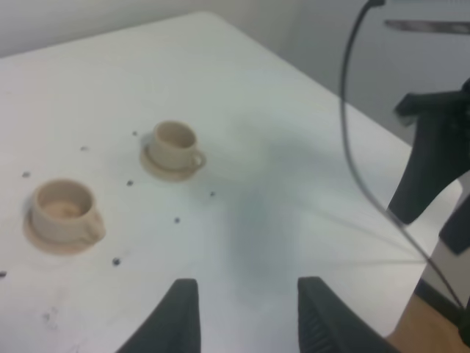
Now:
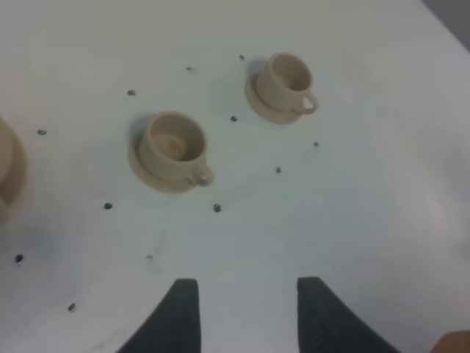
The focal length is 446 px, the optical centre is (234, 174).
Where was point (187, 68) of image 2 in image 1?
[81, 147]
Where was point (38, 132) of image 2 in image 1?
out of view
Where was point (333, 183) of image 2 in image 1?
[233, 225]
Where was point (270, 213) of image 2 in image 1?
[171, 258]
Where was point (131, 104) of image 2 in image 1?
[24, 183]
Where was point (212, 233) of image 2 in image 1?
[112, 284]
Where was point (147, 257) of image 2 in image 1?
[44, 316]
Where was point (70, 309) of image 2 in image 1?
out of view
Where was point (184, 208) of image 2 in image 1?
[81, 265]
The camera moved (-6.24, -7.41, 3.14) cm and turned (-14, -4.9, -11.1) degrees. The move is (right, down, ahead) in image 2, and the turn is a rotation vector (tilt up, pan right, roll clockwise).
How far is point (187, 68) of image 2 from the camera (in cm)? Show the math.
Same point in image 1: (81, 147)
Lens distortion: small
Corrected for the turn = (81, 147) rotated by (14, 4.9, 11.1) degrees = (134, 10)
Shift in y = 10 - 68 = -58 px
Pixels from centre = 10 - 174 = -164 px
Depth = (focal length * move down - pixels from centre * move ahead) / shift = (446 * (-7.41) - (-164) * 3.14) / (-58) = (-3304.86 - (-514.96)) / (-58) = -2789.9 / (-58) = 48.1 cm
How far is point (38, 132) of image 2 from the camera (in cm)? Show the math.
Same point in image 1: out of view, so can't triangulate
Depth by eye ~ 39.0 cm
